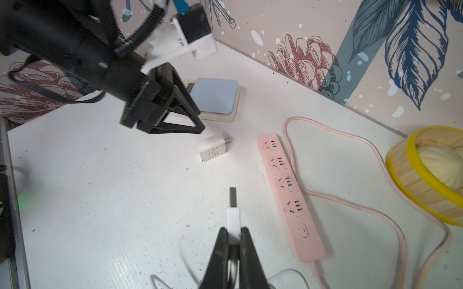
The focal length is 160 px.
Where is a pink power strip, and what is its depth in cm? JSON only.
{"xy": [307, 248], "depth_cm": 24.7}
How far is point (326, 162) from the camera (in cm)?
35.8
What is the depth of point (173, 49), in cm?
18.1
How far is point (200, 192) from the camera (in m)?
0.328
